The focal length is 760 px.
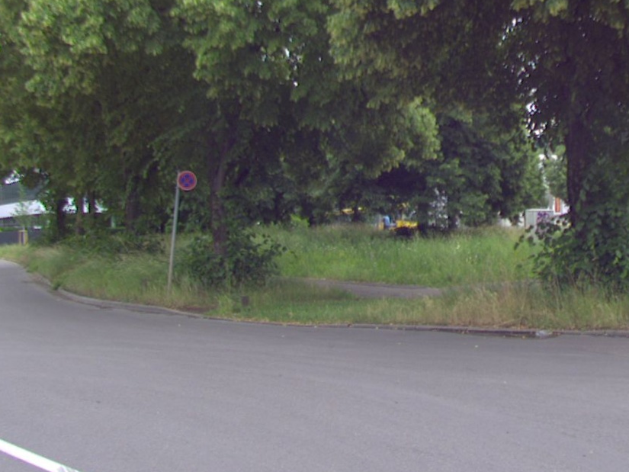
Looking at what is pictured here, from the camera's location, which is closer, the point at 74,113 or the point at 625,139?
the point at 625,139

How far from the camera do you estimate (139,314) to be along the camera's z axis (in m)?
17.4

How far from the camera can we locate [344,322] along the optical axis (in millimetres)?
13183

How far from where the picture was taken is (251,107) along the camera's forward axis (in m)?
20.0

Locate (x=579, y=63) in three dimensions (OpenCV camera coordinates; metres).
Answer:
(4.59, -2.90, 12.71)

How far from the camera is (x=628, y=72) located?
12.1 m

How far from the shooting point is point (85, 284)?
868 inches

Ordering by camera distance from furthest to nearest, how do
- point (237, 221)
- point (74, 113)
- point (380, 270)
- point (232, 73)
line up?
1. point (74, 113)
2. point (380, 270)
3. point (237, 221)
4. point (232, 73)

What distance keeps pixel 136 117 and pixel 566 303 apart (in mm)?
15322

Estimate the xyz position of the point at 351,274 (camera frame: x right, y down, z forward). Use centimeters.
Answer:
(123, 119, 2407)

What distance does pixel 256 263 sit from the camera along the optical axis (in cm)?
1890

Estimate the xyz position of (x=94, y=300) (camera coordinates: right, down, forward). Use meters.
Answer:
(-5.76, 1.65, 20.95)

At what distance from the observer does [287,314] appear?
1447cm

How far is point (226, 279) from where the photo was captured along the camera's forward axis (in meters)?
18.0

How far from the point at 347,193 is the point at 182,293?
18011 mm

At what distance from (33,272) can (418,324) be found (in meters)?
31.1

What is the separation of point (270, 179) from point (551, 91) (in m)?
7.97

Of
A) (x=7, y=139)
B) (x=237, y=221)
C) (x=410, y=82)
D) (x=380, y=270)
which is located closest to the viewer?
(x=410, y=82)

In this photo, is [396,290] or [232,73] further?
[396,290]

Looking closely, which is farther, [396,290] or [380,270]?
[380,270]

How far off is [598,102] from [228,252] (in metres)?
9.76

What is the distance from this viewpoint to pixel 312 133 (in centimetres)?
1964

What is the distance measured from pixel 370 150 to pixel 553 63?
28.8 feet
